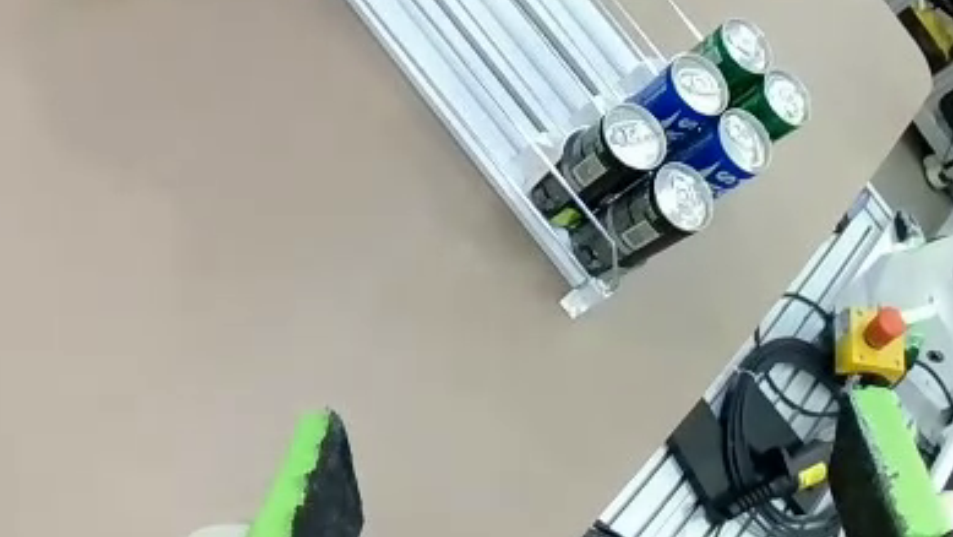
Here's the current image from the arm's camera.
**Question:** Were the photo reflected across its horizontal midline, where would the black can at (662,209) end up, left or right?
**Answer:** Right.

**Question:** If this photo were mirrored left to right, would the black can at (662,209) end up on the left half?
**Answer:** Yes.

